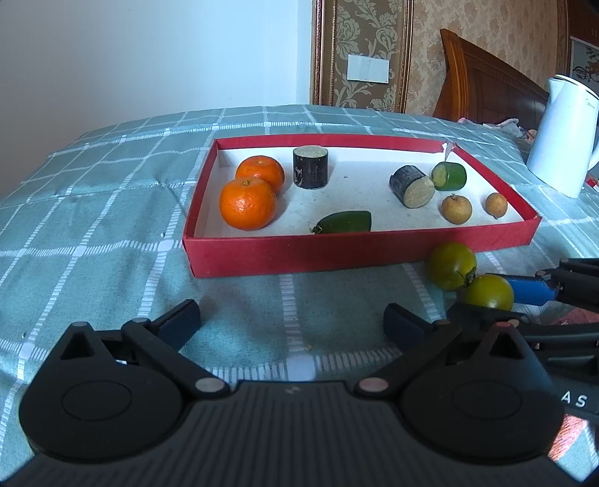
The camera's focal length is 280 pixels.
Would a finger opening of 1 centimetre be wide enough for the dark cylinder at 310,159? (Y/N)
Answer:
N
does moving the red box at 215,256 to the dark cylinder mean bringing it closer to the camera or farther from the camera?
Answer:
Farther
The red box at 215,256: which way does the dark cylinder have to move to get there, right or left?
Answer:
Left
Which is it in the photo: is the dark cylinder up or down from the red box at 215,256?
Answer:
Up
